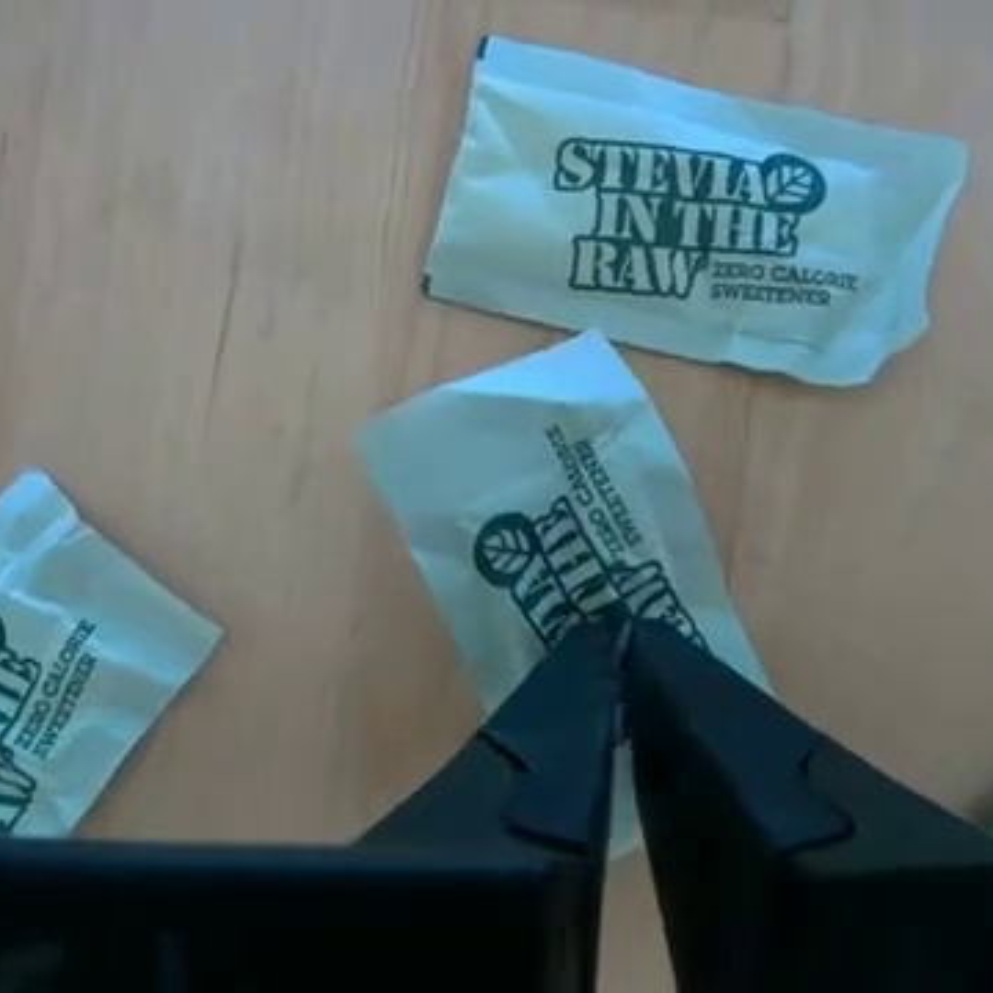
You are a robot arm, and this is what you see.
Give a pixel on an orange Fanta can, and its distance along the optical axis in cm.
I'd need a view that shows the orange Fanta can, and this one doesn't.

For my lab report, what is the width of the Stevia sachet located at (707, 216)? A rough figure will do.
About 3 cm.

